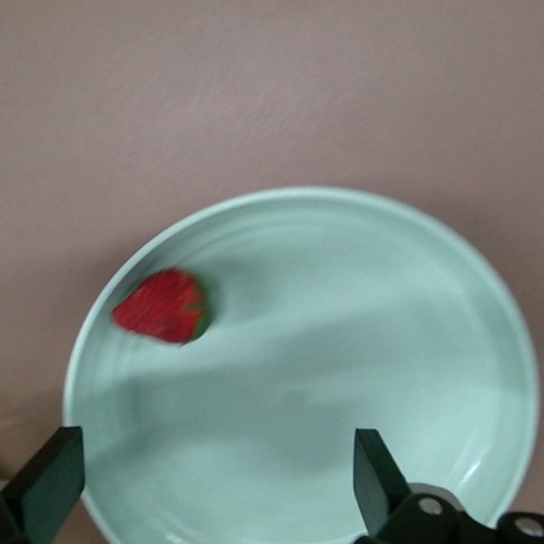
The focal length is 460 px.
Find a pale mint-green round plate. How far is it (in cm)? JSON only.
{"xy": [359, 318], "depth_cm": 20.7}
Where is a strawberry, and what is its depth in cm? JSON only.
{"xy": [167, 307], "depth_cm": 19.0}
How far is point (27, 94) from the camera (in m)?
0.19
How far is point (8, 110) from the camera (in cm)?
19.5
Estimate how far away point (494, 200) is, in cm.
20.2
